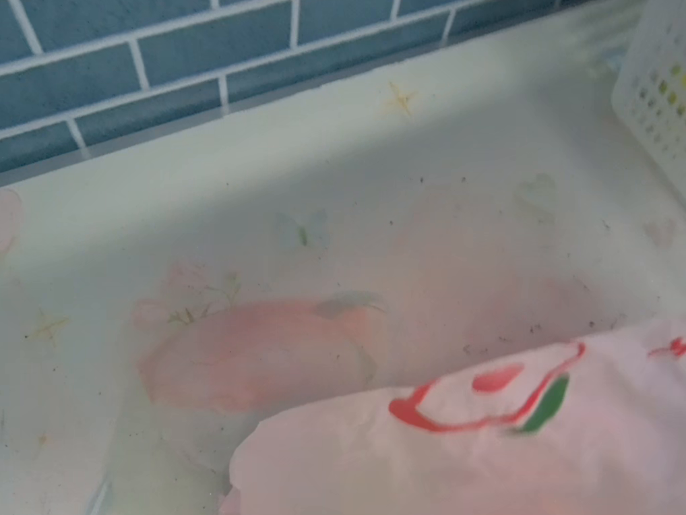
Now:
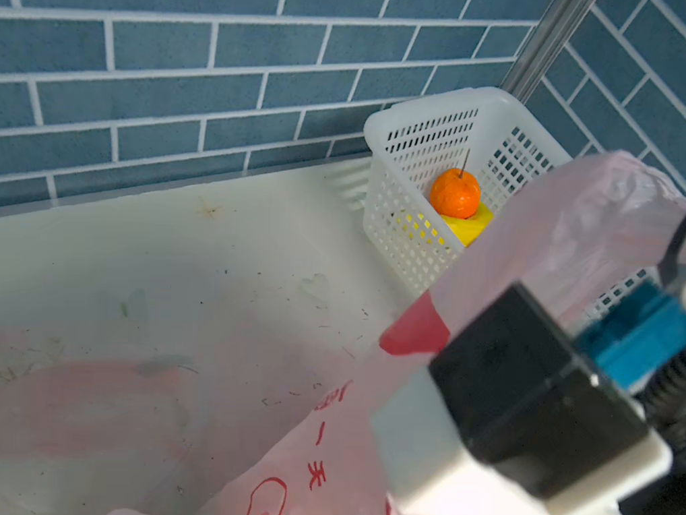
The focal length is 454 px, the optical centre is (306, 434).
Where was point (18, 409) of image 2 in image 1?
[197, 356]
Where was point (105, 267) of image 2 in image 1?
[282, 186]
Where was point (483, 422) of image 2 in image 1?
moved
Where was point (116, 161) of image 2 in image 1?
[295, 46]
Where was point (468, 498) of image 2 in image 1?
moved
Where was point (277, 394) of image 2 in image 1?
[483, 341]
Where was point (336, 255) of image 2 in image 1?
[568, 146]
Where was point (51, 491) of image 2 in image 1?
[231, 449]
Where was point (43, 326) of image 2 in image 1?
[219, 260]
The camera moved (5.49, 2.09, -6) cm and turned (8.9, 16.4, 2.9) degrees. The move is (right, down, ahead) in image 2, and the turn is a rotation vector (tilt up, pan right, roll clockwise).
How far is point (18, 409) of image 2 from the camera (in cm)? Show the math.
Same point in image 1: (197, 356)
Lens distortion: small
Without the rotation = (197, 356) rotated by (-8.9, -16.4, -2.9) degrees = (45, 432)
Disparity in x = 45 − 18 = 27 px
Pixels from centre = 45 − 306 = -261 px
Depth = (focal length × move right − pixels from centre × move ahead) / disparity = (454 × 5.49 − (-261) × (-6)) / 27 = (2492.46 − 1566) / 27 = 926.46 / 27 = 34.3 cm
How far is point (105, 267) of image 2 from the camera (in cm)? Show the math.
Same point in image 1: (282, 186)
Lens distortion: small, but non-square pixels can throw off triangulation
Depth ≈ 41.4 cm
